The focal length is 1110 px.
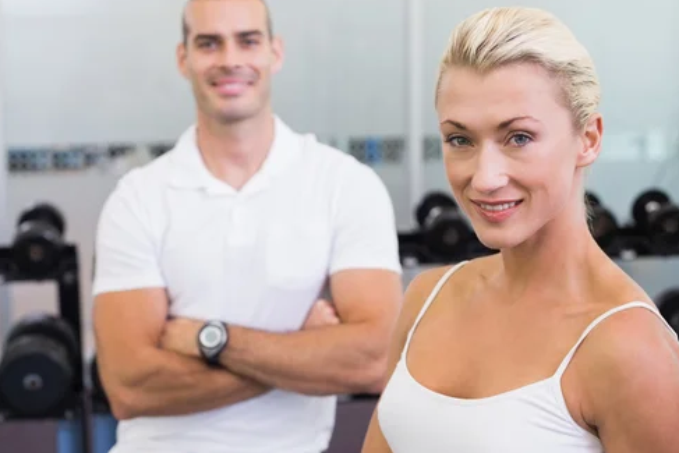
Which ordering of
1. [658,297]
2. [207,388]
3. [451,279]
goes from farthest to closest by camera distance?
1. [658,297]
2. [207,388]
3. [451,279]

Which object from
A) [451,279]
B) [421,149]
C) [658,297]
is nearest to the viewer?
[451,279]

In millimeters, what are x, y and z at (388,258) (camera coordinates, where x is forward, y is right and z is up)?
(1911, 84, -55)

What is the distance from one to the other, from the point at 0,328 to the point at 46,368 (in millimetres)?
1479

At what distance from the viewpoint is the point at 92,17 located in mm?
4370

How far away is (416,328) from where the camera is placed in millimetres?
1205

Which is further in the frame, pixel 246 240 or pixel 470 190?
pixel 246 240

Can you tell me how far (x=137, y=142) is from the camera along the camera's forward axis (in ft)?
14.5

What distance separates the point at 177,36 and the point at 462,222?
4.84ft

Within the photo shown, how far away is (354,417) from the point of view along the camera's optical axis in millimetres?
3238

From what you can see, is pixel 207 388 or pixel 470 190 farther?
pixel 207 388

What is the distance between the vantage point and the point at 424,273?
4.25 ft

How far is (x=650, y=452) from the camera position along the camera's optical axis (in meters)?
0.95

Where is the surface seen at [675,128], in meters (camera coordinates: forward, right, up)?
(4.84, 1.47, 0.43)

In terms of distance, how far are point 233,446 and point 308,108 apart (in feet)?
9.41

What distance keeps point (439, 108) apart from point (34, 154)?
355 centimetres

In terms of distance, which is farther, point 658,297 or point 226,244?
point 658,297

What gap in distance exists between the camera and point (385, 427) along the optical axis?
1150 millimetres

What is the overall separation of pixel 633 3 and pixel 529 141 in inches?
157

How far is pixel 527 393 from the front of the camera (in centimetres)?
101

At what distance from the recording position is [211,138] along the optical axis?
197 centimetres

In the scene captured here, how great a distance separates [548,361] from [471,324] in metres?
0.14

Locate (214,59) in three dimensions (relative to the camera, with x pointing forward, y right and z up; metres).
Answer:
(1.97, -0.22, 0.30)
